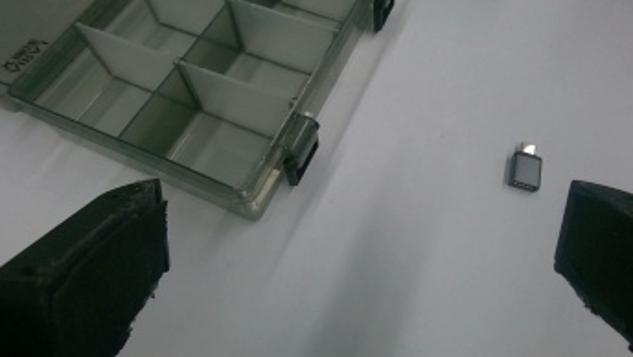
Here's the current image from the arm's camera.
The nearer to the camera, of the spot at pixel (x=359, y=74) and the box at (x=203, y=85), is the box at (x=203, y=85).
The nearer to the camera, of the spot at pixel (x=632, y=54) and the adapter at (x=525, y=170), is the adapter at (x=525, y=170).
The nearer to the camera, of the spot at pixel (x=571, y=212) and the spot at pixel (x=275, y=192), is the spot at pixel (x=571, y=212).
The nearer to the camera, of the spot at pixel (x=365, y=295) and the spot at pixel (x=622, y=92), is the spot at pixel (x=365, y=295).
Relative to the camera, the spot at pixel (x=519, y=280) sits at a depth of 0.19 m.
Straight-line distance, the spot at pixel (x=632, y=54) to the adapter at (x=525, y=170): 0.13 m.
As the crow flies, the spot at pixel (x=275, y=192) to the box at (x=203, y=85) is 0.07 m.
